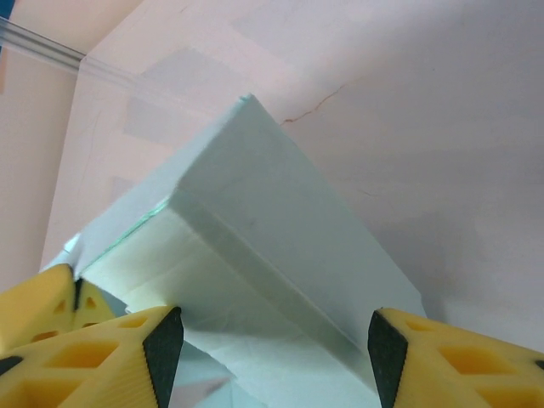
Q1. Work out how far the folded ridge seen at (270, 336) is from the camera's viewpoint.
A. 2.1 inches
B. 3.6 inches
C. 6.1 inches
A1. B

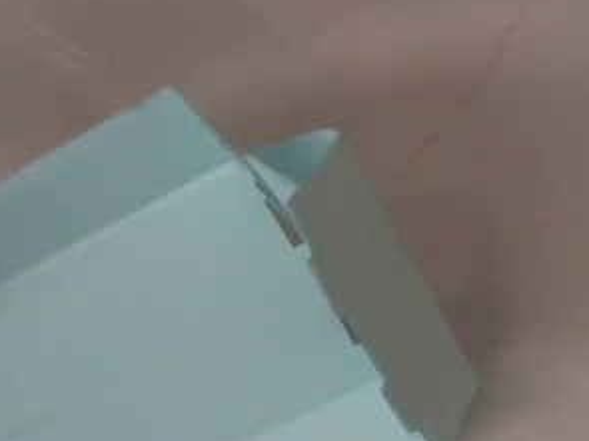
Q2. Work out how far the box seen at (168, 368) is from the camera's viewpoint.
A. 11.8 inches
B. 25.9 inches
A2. A

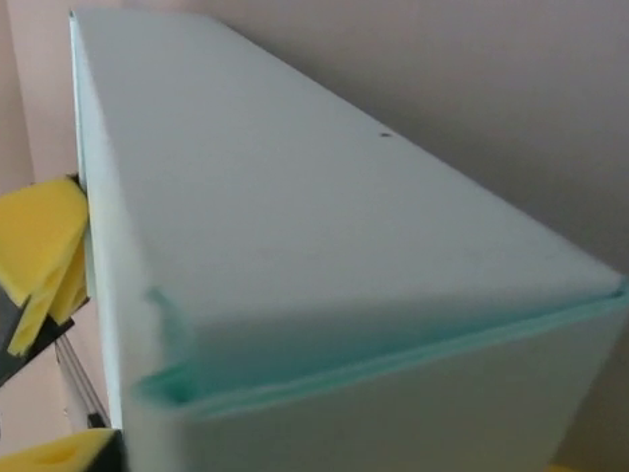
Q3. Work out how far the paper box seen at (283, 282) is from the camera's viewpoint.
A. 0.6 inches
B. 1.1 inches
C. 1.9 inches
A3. C

